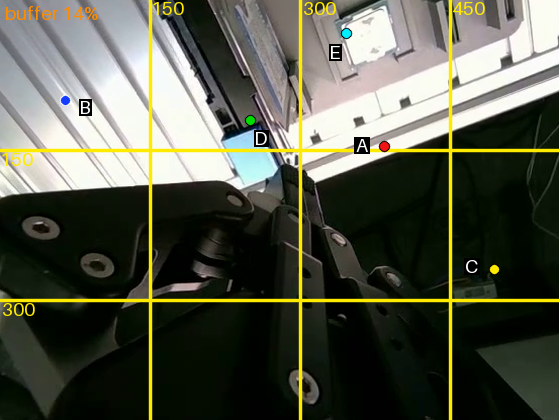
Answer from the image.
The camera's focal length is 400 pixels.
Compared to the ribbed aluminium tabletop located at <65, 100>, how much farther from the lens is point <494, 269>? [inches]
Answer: ~43.7 in
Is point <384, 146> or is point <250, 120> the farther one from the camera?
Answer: point <384, 146>
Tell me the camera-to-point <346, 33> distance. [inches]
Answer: ~11.6 in
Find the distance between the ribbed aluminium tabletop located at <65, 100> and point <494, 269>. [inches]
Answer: ~59.2 in
